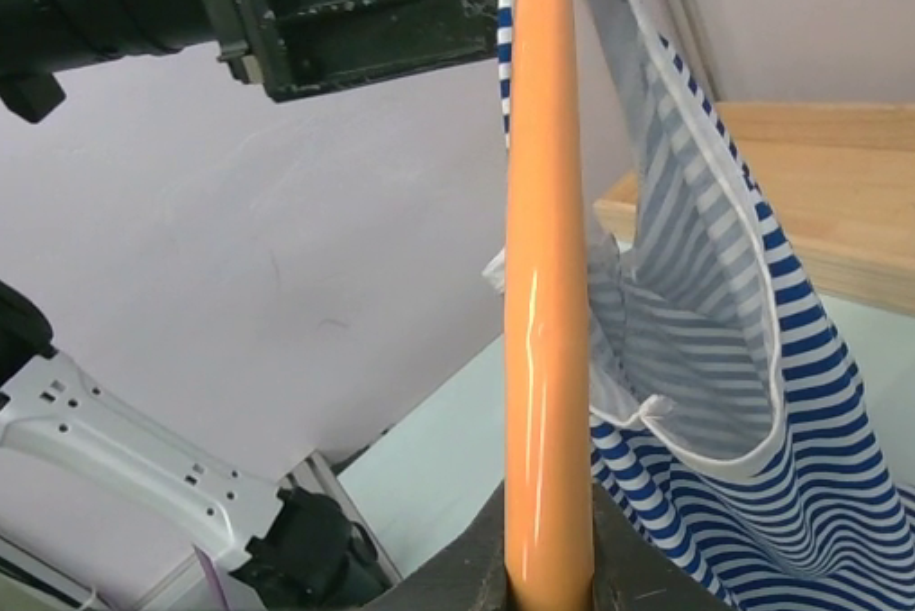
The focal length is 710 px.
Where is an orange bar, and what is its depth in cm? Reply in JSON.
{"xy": [544, 300], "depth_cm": 9.8}
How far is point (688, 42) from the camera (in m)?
0.949
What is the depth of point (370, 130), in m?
0.783
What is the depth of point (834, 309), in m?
0.644
